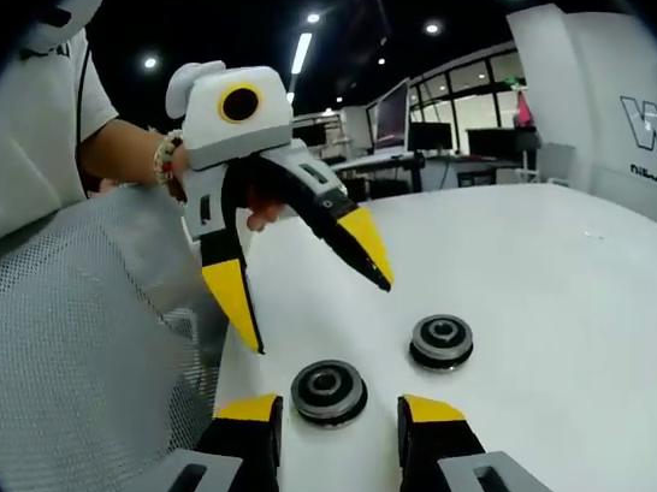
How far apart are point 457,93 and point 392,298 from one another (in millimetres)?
4381

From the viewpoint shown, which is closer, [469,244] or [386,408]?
[386,408]

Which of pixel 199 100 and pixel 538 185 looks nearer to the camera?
pixel 199 100

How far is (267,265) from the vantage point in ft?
1.19

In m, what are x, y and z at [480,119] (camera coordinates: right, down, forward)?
(2.205, -1.946, 2.948)

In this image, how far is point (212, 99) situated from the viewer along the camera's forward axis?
0.418 ft

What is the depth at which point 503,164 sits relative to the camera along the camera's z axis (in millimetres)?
1780

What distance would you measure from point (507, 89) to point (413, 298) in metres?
3.74

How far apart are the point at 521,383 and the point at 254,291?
0.917ft

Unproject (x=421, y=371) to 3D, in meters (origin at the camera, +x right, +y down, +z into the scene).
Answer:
(0.061, 0.082, 0.145)

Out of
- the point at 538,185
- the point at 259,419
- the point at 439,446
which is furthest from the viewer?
the point at 538,185

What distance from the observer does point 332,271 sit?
307 mm

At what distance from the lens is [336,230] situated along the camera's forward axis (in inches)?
5.77

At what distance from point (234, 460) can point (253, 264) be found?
0.34 m

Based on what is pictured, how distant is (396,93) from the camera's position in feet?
2.30

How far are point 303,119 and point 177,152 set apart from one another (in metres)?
4.99

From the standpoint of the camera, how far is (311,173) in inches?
6.48

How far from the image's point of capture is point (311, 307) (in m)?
0.24

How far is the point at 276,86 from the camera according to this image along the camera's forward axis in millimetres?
143

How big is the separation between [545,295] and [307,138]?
3523mm

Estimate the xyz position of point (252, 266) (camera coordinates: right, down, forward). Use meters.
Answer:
(-0.115, 0.029, 0.369)

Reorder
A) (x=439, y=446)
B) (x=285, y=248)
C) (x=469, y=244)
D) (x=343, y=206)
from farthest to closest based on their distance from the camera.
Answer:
(x=285, y=248) > (x=469, y=244) > (x=343, y=206) > (x=439, y=446)

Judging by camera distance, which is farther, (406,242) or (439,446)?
(406,242)
